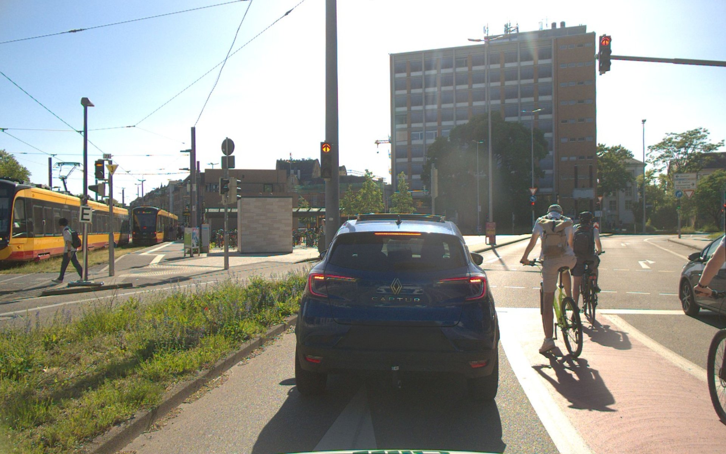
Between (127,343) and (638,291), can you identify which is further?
(638,291)

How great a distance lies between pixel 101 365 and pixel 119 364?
30cm

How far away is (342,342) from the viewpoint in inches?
197

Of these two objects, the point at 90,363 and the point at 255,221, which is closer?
the point at 90,363

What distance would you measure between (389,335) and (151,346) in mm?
2890

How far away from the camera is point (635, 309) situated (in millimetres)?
11157

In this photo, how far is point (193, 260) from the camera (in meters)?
25.5

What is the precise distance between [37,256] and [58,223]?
1280 centimetres

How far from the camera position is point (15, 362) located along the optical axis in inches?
213

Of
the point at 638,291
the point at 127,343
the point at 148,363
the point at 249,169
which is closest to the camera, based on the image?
the point at 148,363

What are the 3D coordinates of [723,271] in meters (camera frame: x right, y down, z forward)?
(2.57, 0.33, 4.42)

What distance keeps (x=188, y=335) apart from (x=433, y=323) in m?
3.62

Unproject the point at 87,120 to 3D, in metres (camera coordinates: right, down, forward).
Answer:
(-7.32, -2.56, 15.91)

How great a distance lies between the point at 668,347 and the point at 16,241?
24205 millimetres

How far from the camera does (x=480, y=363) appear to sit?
4.97 meters

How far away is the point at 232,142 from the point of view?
73.2 feet

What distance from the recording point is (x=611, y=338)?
838cm

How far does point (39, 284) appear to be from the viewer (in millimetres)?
17879

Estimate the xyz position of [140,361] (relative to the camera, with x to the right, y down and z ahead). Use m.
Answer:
(-2.29, 1.32, 6.13)

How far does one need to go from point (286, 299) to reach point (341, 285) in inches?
213

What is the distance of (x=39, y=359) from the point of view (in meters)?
5.93

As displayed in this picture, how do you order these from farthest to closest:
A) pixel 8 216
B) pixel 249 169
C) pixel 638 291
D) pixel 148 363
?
1. pixel 249 169
2. pixel 8 216
3. pixel 638 291
4. pixel 148 363

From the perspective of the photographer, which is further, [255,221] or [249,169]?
[249,169]
